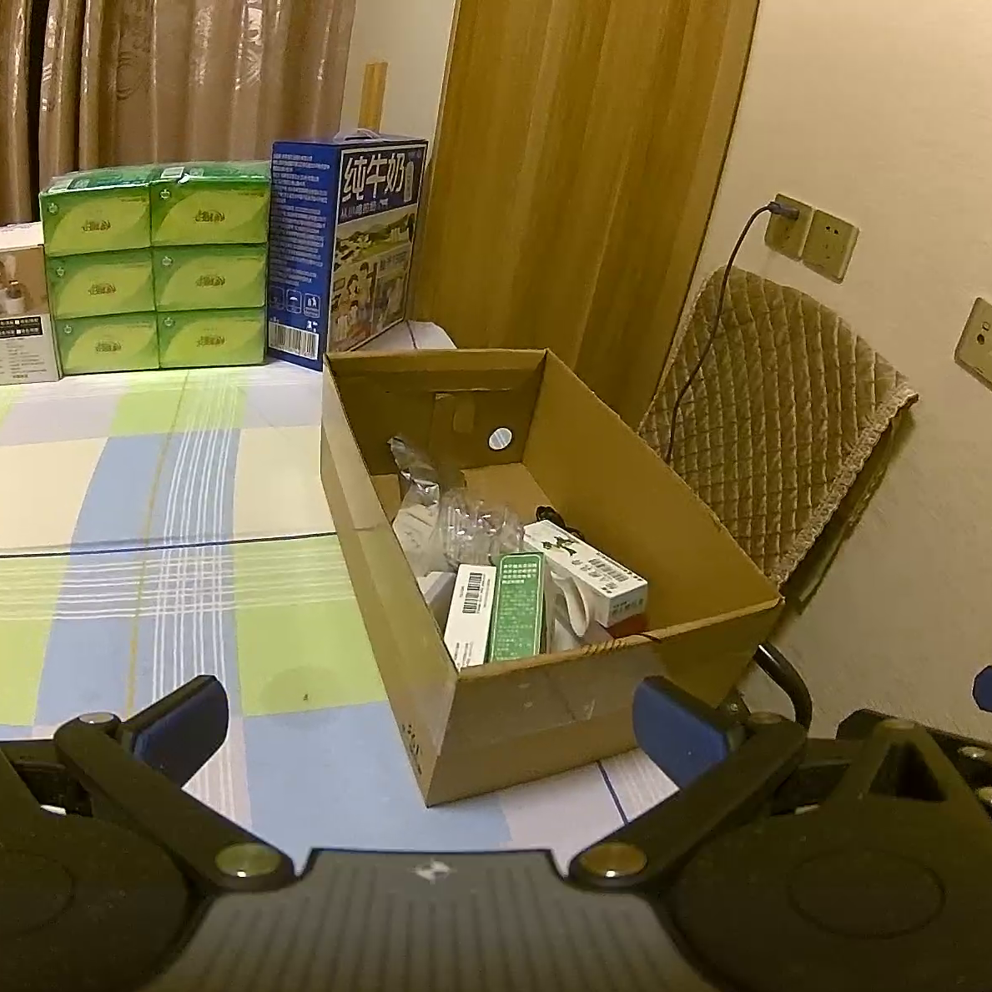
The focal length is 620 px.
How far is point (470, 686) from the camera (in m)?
0.27
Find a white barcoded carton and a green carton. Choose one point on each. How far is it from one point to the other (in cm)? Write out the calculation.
White barcoded carton: pixel (471, 610), depth ≈ 37.4 cm
Green carton: pixel (517, 606), depth ≈ 37.2 cm
Difference in the image plane ≈ 2.8 cm
Depth difference = 37.4 - 37.2 = 0.2 cm
Distance = √(difference in the image plane² + depth difference²) = √(2.8² + 0.2²) = 2.8 cm
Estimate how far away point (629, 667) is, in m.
0.30
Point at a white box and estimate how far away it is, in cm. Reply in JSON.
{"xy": [7, 305], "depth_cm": 58.1}
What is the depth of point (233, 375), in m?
0.72
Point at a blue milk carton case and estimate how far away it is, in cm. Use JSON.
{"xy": [344, 251], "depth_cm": 67.4}
